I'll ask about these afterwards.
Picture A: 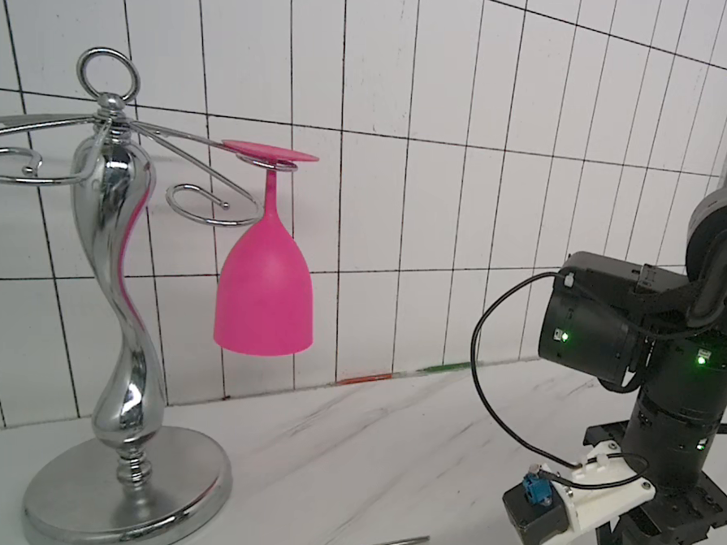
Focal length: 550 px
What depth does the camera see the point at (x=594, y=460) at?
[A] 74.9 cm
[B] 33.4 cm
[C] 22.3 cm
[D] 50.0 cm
B
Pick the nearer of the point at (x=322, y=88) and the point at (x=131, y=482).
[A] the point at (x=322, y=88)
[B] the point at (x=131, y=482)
B
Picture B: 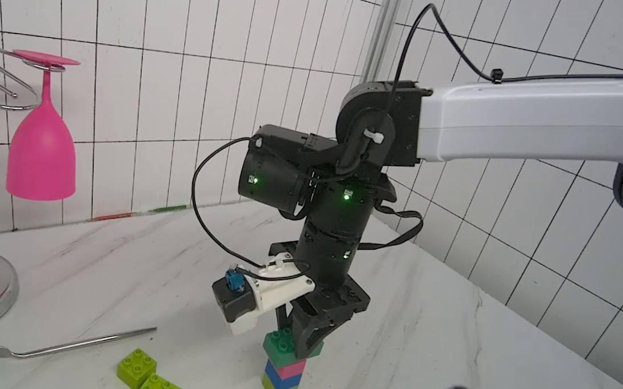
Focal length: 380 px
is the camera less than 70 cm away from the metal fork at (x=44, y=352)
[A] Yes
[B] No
A
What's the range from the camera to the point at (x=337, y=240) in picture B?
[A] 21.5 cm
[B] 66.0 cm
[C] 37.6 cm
C
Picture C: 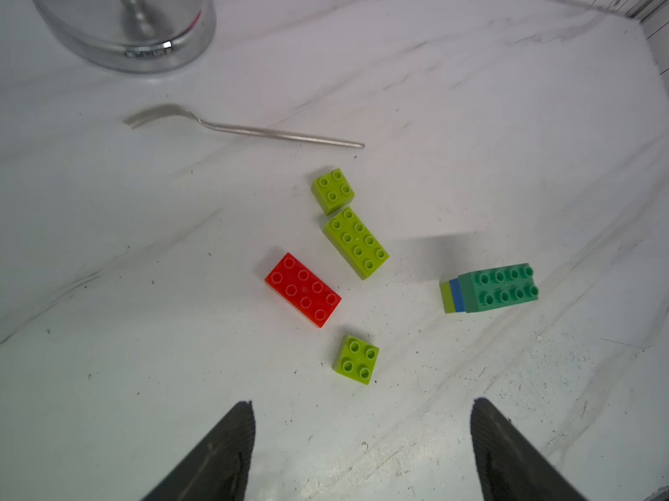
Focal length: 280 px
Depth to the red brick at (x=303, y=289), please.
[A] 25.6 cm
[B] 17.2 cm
A
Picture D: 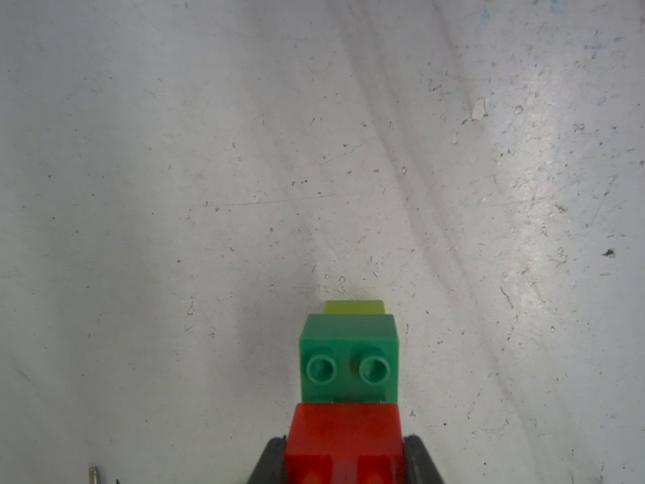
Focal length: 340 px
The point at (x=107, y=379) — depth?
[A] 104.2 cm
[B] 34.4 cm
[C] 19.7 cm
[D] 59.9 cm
C
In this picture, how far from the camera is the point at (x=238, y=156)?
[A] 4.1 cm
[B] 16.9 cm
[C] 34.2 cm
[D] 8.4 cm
B
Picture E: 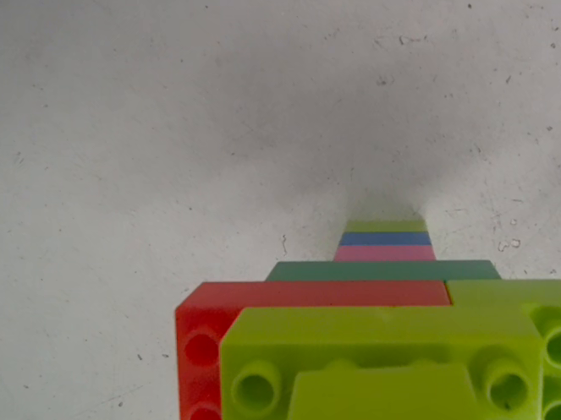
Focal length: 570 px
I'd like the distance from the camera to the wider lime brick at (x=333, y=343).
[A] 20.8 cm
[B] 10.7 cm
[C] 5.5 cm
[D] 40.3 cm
B
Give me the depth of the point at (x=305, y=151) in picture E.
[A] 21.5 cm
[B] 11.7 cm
A
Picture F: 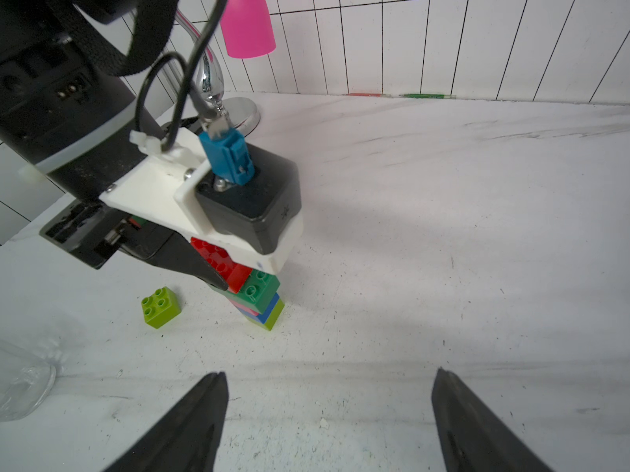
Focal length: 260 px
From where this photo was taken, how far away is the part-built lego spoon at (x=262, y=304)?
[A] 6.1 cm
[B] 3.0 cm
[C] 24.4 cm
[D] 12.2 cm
C
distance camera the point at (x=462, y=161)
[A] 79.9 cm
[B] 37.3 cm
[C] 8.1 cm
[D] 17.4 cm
B
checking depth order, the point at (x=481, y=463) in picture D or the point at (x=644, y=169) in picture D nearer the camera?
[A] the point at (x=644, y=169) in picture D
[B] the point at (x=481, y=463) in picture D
A
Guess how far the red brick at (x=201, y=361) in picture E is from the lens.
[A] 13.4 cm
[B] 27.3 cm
A
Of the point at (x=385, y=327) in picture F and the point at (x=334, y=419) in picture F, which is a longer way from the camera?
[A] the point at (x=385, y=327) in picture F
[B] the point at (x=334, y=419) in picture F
A
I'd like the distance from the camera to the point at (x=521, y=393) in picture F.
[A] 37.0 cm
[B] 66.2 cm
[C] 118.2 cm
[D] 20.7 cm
D
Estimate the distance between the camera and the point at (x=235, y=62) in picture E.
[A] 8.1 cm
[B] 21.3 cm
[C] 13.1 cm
B
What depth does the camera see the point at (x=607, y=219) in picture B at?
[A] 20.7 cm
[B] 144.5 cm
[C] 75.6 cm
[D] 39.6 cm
C
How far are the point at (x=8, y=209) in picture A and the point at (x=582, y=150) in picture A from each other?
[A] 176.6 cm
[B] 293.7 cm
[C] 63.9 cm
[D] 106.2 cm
C
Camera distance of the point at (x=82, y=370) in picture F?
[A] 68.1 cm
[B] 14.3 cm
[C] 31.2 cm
C
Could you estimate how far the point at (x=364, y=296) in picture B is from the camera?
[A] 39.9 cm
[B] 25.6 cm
A
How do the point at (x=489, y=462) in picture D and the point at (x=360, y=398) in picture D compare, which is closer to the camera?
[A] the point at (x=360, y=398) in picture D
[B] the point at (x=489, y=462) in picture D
A
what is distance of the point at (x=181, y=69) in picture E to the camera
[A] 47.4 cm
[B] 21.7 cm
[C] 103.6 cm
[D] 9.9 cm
B
